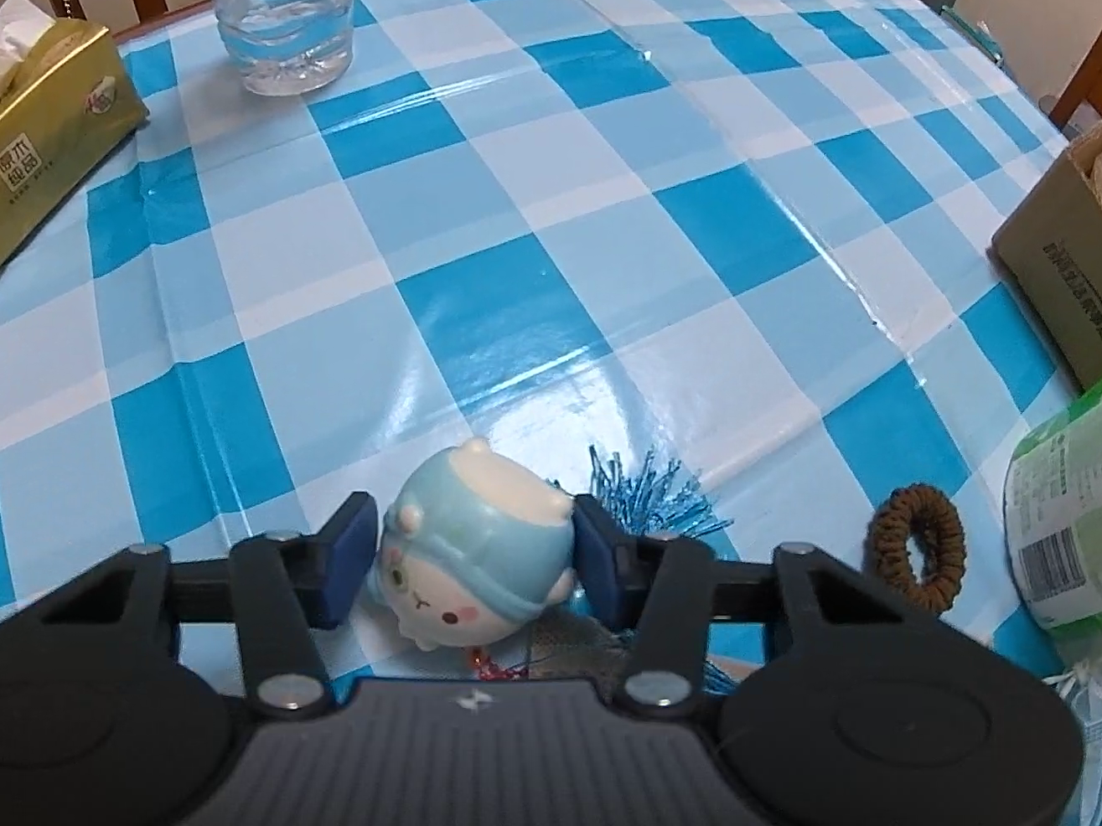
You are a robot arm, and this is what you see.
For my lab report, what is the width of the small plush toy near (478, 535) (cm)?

about 4.3cm

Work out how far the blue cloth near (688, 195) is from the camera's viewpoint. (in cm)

about 24.5cm

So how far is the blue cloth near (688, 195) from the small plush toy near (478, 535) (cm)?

about 17.9cm

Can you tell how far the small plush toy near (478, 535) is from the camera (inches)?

about 5.2in

